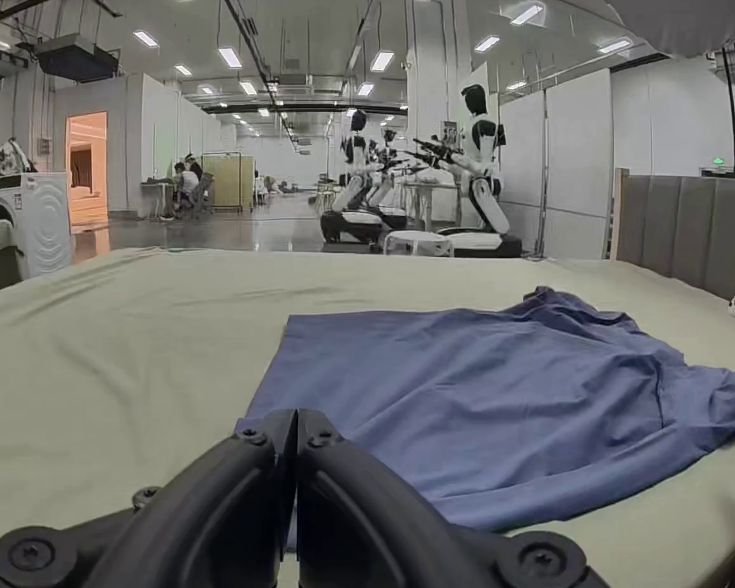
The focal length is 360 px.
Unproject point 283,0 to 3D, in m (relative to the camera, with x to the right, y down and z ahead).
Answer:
(-1.525, -6.340, 5.864)

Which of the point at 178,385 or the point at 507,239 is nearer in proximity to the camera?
the point at 178,385

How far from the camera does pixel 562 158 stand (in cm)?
307.1

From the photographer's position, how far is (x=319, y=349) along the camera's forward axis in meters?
0.469

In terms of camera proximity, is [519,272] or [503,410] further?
[519,272]

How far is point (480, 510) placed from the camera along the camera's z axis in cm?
22.4

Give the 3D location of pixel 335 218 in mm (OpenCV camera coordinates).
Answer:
(-355, -869, 4046)

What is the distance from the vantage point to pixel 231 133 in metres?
7.319

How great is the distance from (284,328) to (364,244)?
356.0cm

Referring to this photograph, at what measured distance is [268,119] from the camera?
24.355 feet

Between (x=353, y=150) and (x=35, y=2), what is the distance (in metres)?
5.232

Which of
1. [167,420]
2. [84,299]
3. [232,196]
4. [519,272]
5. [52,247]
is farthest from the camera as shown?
[232,196]

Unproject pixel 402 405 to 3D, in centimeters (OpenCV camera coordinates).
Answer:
(3.6, 10.8, 34.2)

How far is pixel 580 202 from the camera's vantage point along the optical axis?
2.903 meters

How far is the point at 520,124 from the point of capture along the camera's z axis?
3724mm

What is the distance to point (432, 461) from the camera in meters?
0.283

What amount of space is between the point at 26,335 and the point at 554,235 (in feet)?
12.844

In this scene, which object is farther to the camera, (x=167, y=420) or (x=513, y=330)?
(x=513, y=330)

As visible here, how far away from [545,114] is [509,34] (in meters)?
5.880

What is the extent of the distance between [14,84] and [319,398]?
350.44 inches

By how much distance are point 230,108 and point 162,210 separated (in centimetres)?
295.4

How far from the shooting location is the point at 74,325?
1.455 feet

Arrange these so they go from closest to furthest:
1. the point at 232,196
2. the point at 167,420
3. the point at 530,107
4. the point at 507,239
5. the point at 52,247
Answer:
the point at 167,420
the point at 52,247
the point at 507,239
the point at 530,107
the point at 232,196
